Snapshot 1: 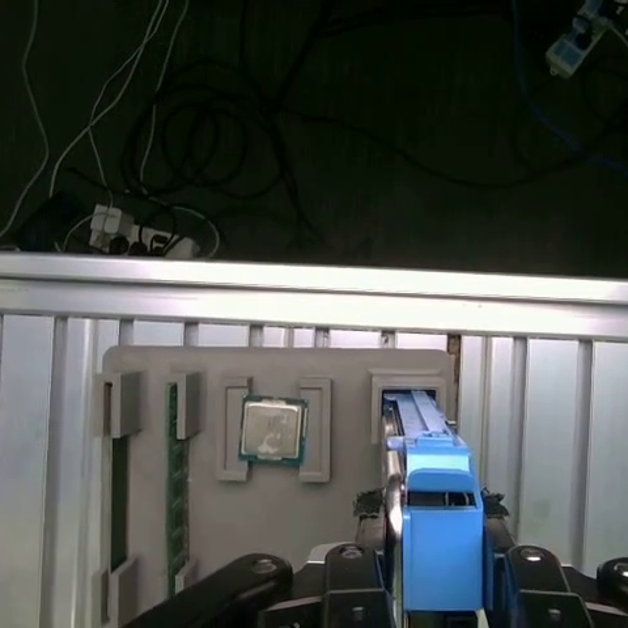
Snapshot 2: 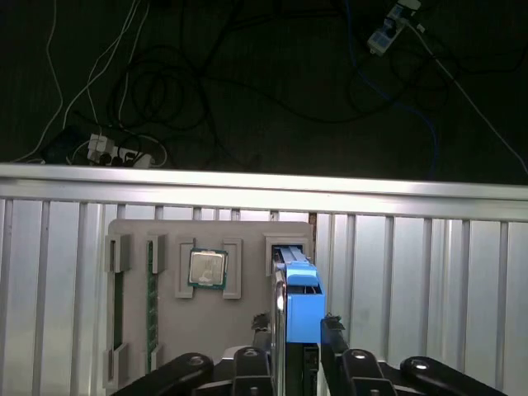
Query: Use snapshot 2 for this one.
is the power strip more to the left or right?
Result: right
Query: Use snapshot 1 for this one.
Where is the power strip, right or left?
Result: left
